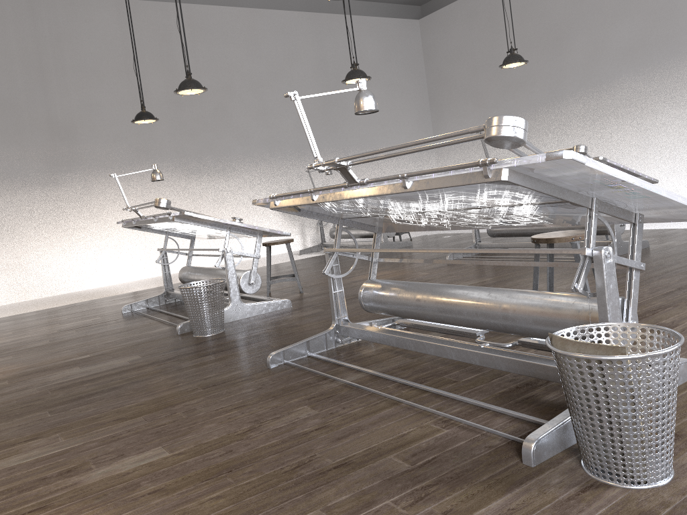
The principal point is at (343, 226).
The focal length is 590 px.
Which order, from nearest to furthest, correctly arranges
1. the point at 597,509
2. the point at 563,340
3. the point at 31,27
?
1. the point at 597,509
2. the point at 563,340
3. the point at 31,27

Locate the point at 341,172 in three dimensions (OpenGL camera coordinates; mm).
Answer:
(-7, 223, -2463)

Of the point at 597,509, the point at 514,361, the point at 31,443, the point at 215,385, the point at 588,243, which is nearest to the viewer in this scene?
the point at 597,509

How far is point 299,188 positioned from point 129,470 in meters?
8.89

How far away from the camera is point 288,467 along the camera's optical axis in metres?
1.96

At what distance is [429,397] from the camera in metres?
2.44

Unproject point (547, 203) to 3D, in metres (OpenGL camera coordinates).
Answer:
(0.77, 0.09, -2.23)

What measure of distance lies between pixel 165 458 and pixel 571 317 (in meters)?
1.60

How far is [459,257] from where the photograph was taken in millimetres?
6681

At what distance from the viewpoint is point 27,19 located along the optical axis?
848 cm

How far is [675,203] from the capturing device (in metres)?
1.99

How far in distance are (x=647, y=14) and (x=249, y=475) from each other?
9.12m

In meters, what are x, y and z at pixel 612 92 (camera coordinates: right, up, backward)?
(4.21, 2.09, -9.28)

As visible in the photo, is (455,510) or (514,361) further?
(514,361)

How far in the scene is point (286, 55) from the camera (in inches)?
425

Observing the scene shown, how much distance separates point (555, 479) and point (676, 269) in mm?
3327

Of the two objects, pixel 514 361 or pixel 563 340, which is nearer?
pixel 563 340

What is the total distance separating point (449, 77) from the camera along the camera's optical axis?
39.7 ft

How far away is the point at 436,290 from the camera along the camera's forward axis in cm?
294

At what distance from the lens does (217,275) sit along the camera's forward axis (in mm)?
5274

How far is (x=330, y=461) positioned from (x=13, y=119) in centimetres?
818

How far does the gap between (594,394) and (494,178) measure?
0.69m

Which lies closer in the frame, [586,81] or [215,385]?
[215,385]
